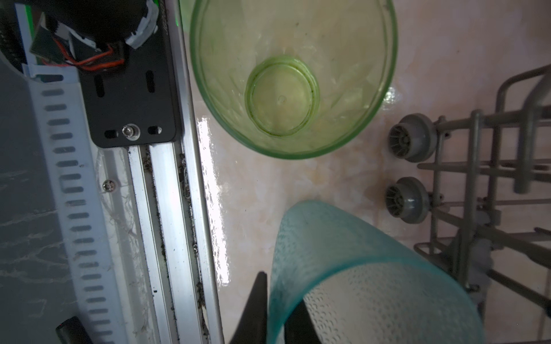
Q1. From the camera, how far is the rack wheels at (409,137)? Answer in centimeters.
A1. about 14.5 cm

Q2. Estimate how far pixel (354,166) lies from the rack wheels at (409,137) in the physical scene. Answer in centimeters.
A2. about 4.6 cm

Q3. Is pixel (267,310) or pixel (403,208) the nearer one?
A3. pixel (267,310)

